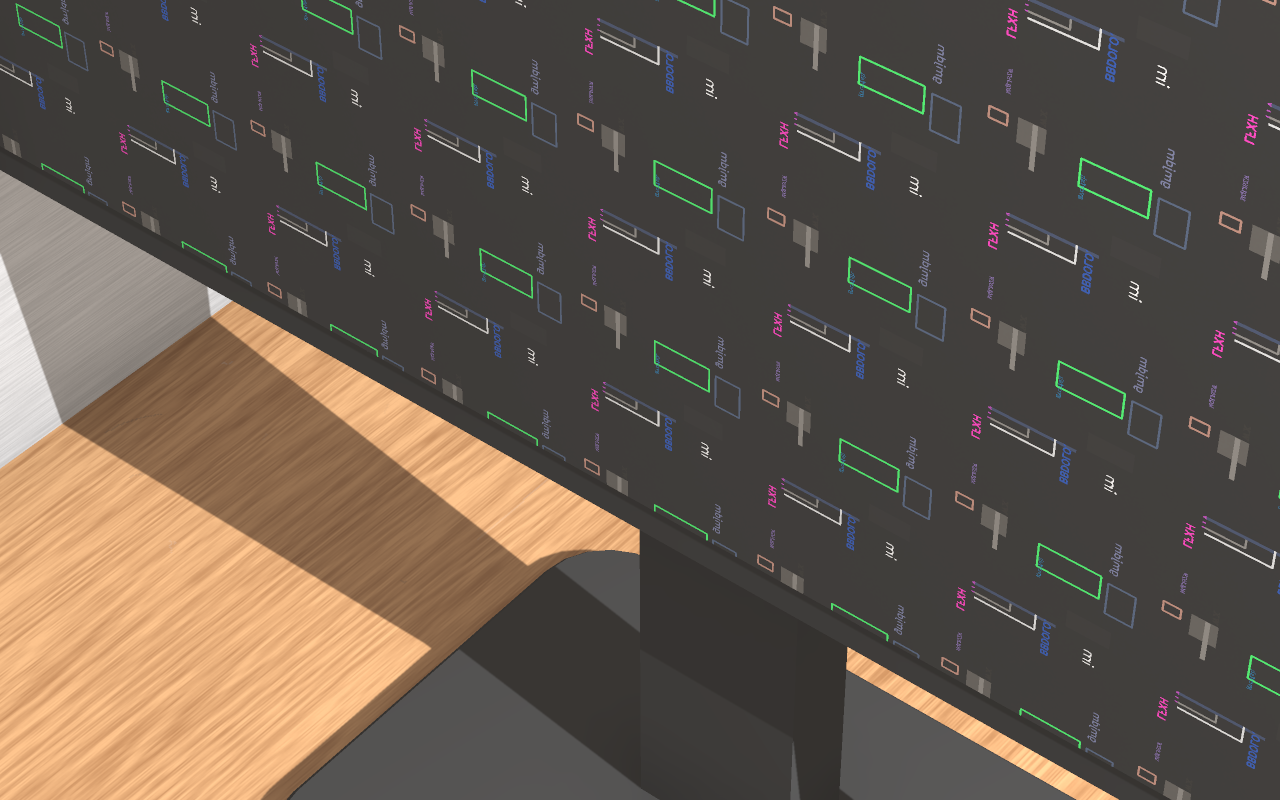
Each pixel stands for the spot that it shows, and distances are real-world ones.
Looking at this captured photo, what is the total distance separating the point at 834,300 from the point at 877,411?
0.03 meters

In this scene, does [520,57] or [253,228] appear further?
[253,228]

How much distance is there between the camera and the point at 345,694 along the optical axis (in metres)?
1.04

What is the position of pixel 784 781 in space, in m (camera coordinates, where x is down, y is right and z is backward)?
(0.109, 0.041, -0.950)

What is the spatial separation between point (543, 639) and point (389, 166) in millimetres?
211

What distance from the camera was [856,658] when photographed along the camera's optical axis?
1.05 meters

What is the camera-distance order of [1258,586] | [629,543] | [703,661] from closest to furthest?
[1258,586]
[703,661]
[629,543]

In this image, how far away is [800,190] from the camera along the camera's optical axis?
31.05 inches

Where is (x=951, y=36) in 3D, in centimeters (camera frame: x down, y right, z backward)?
(-8.0, 6.8, -72.8)

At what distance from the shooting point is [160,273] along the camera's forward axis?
1143 millimetres

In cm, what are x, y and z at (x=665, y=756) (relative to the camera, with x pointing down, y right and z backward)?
(10.5, 0.8, -98.3)

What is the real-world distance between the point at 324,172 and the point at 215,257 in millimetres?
74

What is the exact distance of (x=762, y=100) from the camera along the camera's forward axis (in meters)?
0.78

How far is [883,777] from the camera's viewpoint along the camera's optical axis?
1005 mm

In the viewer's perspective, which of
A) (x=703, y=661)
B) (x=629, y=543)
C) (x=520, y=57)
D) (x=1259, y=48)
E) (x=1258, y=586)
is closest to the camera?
(x=1259, y=48)

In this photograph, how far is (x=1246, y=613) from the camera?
769 mm

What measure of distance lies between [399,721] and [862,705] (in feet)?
0.47

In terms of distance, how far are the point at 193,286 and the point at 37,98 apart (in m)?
0.18

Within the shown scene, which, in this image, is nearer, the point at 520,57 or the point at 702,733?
the point at 520,57

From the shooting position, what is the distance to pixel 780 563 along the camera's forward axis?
0.88 metres

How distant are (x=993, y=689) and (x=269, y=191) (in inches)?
9.90

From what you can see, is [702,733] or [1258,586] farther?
[702,733]

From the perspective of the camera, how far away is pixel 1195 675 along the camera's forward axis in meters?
0.79
